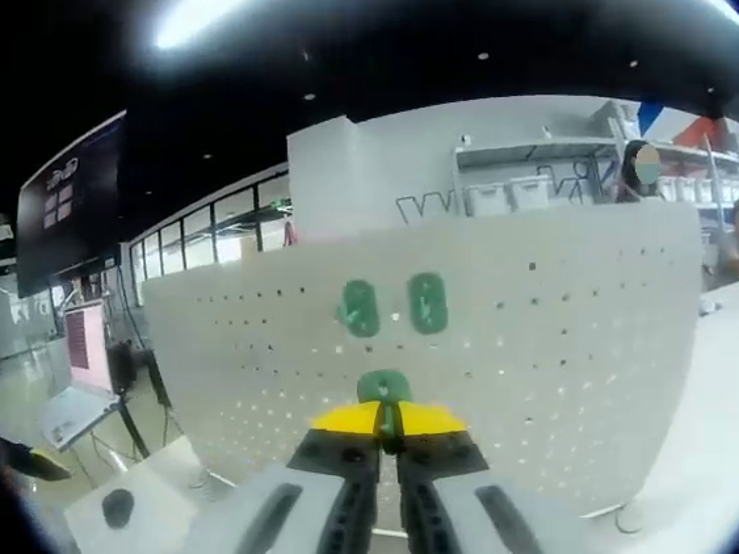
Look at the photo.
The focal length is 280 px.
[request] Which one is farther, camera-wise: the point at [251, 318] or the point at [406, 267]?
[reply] point at [251, 318]
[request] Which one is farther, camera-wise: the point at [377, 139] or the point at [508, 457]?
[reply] point at [377, 139]
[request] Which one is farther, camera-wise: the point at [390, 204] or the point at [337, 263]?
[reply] point at [390, 204]
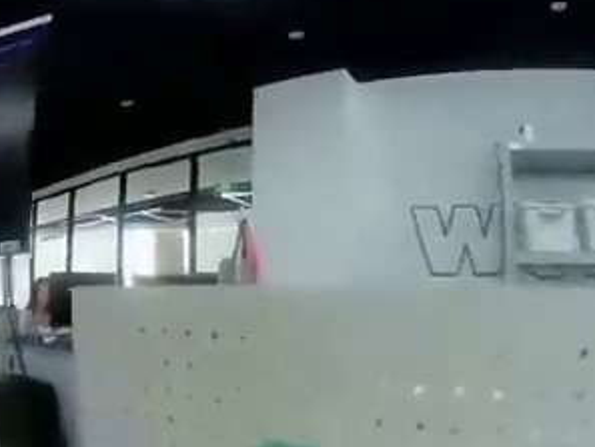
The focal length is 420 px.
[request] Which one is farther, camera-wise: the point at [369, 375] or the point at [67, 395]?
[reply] point at [67, 395]
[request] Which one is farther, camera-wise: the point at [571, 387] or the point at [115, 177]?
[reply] point at [115, 177]
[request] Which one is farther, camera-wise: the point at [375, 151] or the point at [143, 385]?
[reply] point at [375, 151]
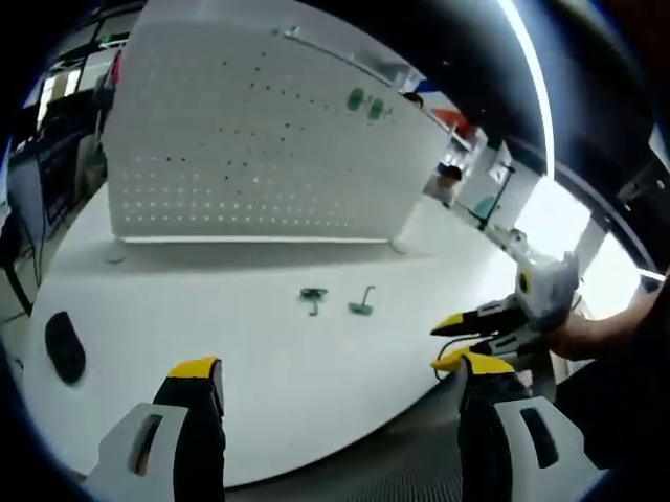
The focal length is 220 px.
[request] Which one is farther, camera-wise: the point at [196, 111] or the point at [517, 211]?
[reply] point at [517, 211]
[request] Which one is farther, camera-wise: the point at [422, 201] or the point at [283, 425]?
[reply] point at [422, 201]
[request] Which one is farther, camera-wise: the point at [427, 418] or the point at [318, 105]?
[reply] point at [318, 105]
